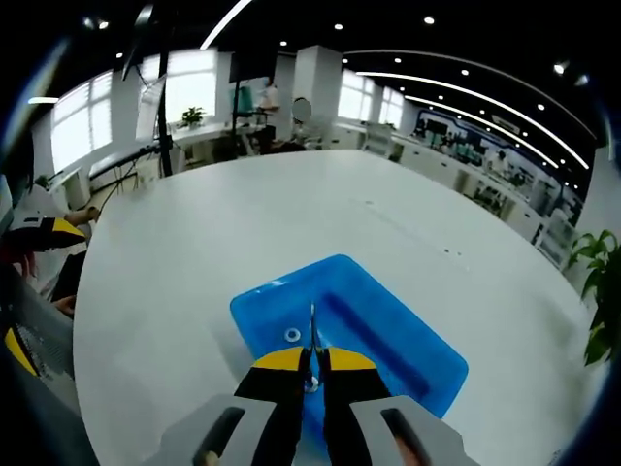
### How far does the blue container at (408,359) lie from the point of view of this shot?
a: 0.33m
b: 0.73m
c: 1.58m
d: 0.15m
d

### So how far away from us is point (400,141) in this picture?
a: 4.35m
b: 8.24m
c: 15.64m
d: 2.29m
d

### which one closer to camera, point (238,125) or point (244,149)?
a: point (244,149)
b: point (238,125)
b

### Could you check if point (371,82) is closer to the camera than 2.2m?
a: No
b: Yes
a

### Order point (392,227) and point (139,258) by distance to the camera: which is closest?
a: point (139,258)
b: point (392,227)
a

